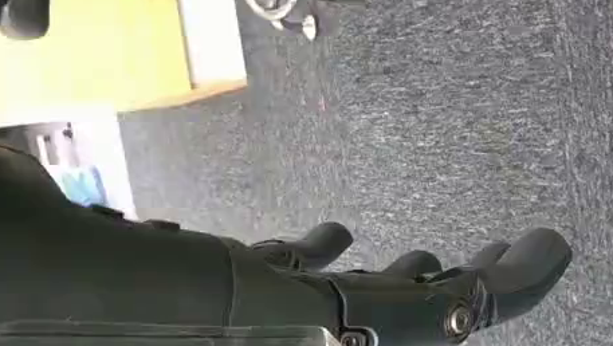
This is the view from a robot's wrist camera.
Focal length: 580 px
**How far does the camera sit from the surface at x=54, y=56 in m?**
1.50 metres

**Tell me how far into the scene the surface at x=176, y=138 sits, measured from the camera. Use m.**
1.91 metres

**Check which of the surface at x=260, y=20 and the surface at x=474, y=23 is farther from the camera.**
the surface at x=260, y=20

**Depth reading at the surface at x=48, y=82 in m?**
1.50 metres

